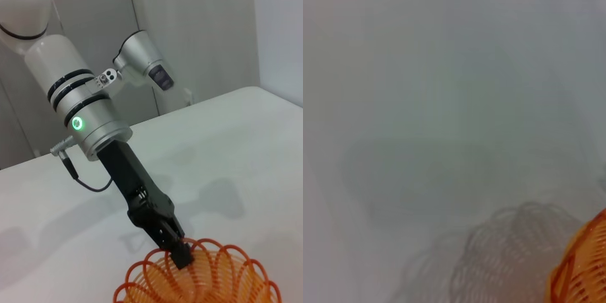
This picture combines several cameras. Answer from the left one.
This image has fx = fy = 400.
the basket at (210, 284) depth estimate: 38.7 centimeters
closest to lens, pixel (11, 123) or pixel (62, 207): Pixel (62, 207)
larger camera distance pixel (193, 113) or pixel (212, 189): Pixel (193, 113)
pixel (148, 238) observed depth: 51.6 centimeters
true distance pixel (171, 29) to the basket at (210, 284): 116.0 centimeters
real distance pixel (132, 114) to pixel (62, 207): 142.7 centimeters
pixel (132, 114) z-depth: 201.2 centimeters
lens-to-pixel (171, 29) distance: 140.4 centimeters
